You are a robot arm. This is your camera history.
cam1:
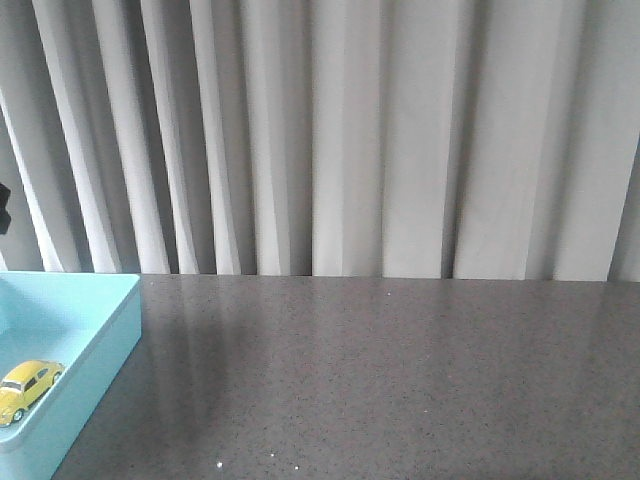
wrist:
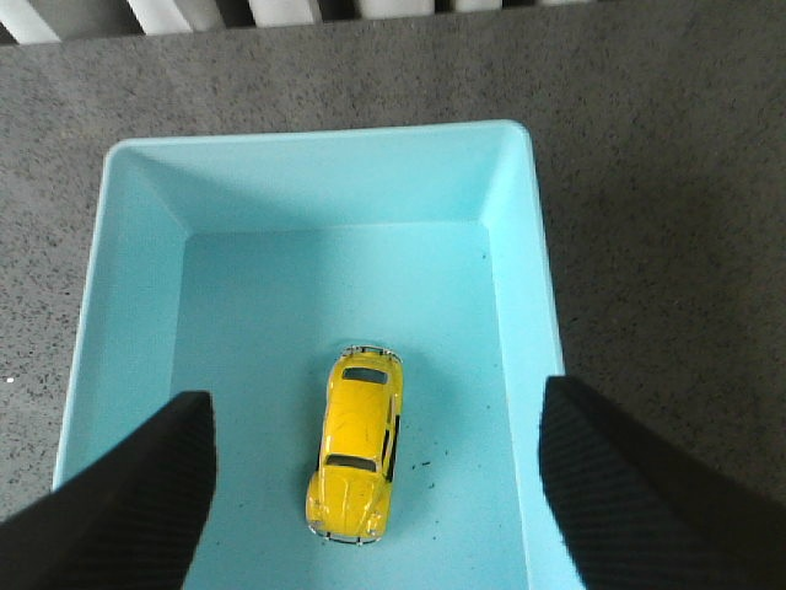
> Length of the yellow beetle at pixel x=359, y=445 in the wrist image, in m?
Around 0.114 m, longest side.
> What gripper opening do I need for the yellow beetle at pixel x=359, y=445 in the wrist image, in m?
Something like 0.043 m.
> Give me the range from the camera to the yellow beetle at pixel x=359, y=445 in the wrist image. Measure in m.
It's 0.340 m away.
